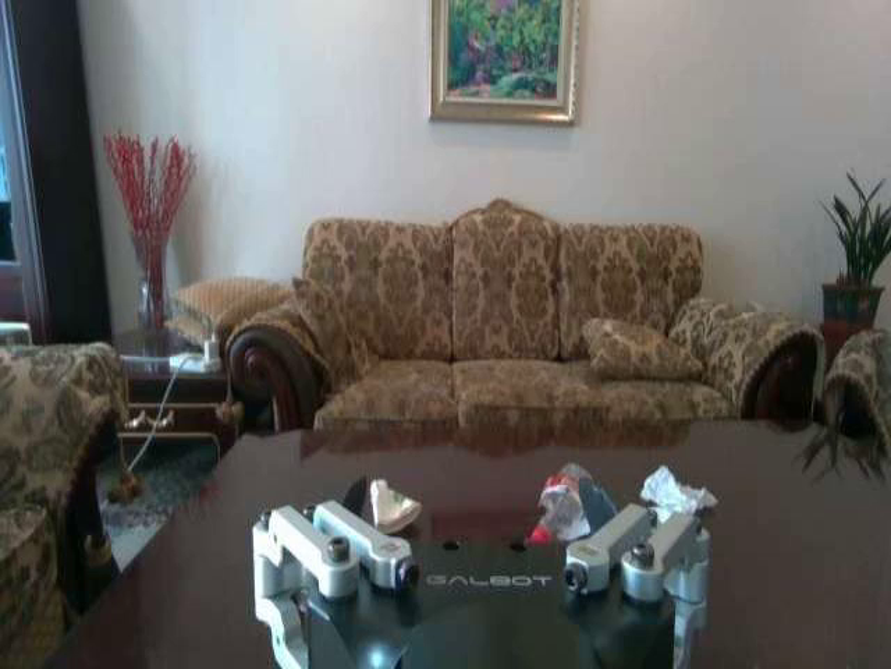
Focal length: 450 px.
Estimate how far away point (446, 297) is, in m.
2.286
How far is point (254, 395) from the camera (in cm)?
170.2
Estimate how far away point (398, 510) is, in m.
0.847
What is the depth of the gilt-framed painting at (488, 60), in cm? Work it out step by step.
Physical size ≈ 78.4 cm
Opposite edges: (432, 60), (577, 62)
Size in the image = √((577 - 432)² + (62 - 60)²) = 145 px
Depth = focal length · physical size / size in the image = 450 · 78.4 / 145 = 243.3 cm
